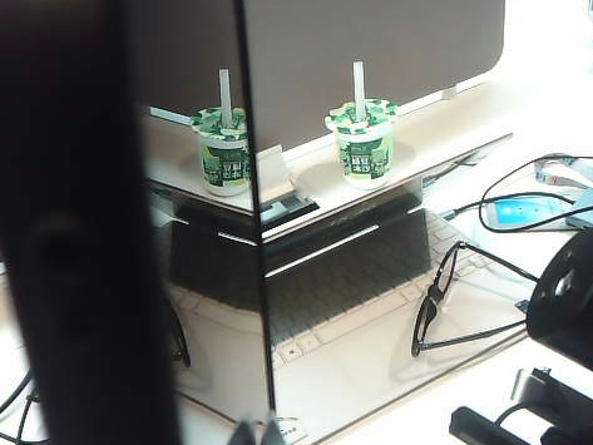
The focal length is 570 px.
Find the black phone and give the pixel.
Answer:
(93, 203)

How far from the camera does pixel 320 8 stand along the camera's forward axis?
0.727m

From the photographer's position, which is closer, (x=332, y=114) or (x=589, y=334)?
(x=589, y=334)

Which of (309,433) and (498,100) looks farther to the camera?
(498,100)

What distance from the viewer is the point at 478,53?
0.897 meters

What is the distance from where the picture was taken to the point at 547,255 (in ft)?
1.954

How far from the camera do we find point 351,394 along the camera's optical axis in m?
0.487

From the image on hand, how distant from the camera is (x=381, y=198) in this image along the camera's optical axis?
0.509 meters

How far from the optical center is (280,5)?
27.56 inches

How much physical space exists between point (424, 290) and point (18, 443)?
396 mm

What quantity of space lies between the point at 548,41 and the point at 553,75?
0.509 feet

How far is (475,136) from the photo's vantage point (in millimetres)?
816

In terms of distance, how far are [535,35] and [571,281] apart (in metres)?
0.965

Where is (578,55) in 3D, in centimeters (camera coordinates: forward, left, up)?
(97.6, -48.0, 28.4)

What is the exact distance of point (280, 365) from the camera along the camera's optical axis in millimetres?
524

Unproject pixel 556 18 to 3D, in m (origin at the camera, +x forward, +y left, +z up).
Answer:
(1.138, -0.516, 0.407)

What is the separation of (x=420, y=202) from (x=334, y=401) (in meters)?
0.289

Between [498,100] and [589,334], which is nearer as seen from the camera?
[589,334]
